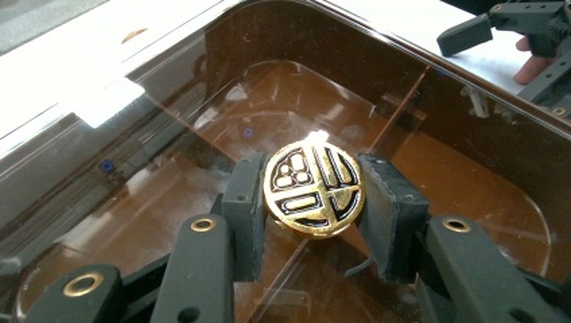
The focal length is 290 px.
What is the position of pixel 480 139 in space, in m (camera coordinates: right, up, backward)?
(0.131, 0.015, -0.195)

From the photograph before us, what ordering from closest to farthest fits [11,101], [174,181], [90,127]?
[90,127]
[174,181]
[11,101]

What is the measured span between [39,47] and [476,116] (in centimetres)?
38.3

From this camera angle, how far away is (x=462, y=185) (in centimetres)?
20.3

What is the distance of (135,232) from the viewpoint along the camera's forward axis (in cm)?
17.9

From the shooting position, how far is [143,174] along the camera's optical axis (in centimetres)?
19.7

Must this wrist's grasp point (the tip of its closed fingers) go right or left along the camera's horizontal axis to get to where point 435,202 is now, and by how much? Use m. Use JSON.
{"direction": "right", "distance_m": 0.092}

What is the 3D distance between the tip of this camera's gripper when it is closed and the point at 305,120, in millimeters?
117

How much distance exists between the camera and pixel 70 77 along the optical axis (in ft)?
0.872

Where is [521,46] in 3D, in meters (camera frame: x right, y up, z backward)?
(0.202, 0.099, -0.248)

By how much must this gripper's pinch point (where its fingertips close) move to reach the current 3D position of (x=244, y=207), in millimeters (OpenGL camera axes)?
(-20, -4, 39)

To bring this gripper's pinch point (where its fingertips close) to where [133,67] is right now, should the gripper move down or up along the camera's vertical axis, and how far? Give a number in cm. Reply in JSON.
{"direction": "up", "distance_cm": 6.1}

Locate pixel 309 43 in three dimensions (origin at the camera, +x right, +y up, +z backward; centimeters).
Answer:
(1.8, 9.2, -22.7)

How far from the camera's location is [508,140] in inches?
7.20

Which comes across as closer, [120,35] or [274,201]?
[274,201]

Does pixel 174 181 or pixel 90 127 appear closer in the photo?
pixel 90 127

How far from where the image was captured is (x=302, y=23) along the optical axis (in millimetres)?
216

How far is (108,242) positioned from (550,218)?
27.9 centimetres

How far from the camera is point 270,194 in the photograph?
91 millimetres

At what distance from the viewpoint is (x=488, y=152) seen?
199 mm

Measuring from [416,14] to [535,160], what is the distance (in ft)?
0.658

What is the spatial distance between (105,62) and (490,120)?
32.1 cm

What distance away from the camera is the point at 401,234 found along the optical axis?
0.075 metres

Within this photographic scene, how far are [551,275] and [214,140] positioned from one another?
229 millimetres

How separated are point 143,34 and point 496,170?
0.336 metres

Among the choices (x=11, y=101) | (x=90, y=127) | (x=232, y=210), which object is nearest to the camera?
(x=232, y=210)

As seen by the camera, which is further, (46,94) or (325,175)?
(46,94)
